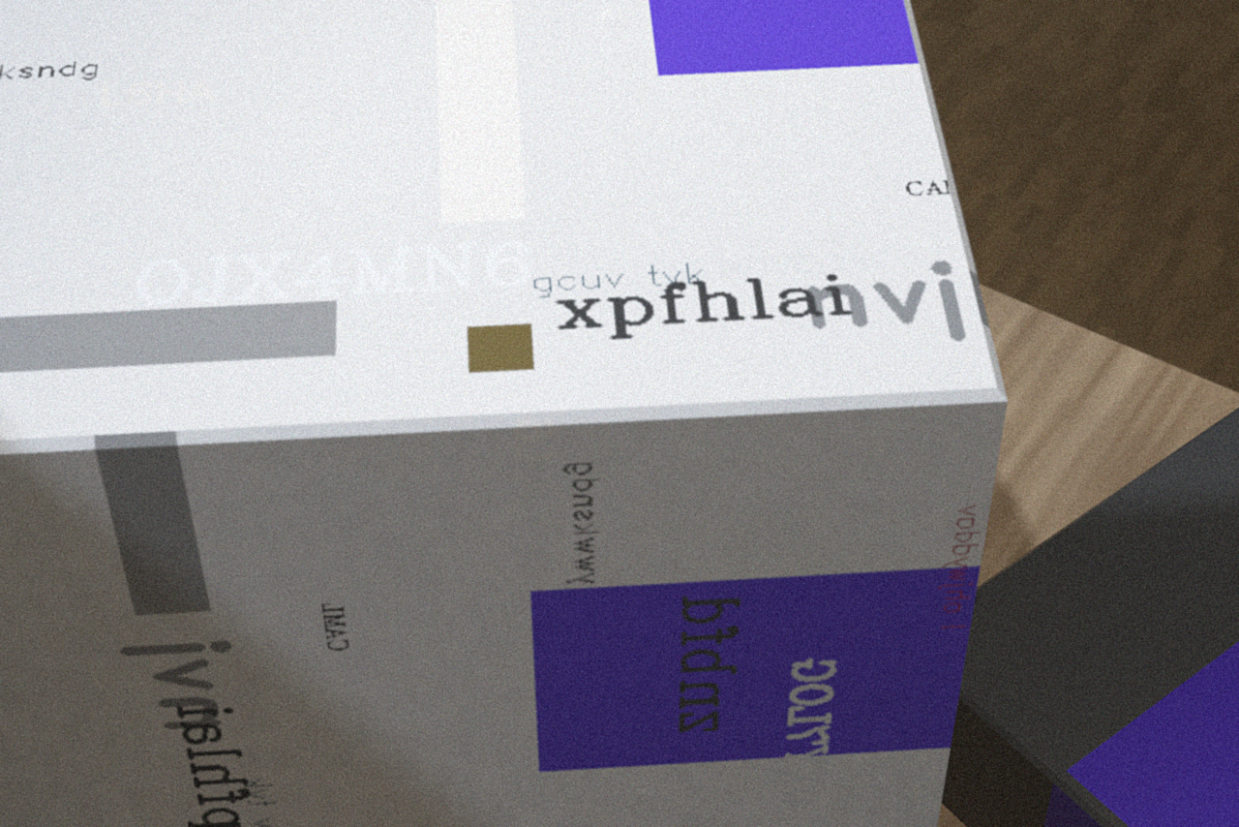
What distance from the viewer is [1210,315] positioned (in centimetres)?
172.1

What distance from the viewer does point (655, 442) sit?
0.193 m

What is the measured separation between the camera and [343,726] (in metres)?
0.218

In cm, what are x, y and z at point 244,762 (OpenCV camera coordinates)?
(-3.4, 3.2, 22.1)

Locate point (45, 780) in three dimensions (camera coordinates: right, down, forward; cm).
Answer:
(-5.3, 3.4, 22.1)

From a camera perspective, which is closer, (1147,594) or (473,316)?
(473,316)

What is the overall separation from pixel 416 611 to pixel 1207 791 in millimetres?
160

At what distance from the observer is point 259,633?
0.208 metres

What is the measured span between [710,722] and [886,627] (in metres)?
0.020

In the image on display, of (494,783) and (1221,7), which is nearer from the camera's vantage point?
(494,783)

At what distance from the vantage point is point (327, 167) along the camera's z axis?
211mm

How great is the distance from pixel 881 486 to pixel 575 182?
0.038 metres

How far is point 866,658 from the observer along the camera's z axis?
0.216 meters

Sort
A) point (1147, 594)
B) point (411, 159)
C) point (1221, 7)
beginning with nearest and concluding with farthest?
point (411, 159)
point (1147, 594)
point (1221, 7)

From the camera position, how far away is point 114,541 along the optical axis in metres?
0.198

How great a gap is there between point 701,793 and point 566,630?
29mm

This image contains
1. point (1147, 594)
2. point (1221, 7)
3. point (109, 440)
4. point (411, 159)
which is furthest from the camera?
point (1221, 7)

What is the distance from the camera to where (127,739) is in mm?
217

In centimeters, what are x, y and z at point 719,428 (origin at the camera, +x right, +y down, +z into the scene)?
(0.8, 0.1, 19.3)

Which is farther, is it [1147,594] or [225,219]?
[1147,594]

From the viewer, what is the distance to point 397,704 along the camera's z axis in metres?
0.216

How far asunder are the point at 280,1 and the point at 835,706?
84 mm

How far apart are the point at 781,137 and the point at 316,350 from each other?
0.154 ft
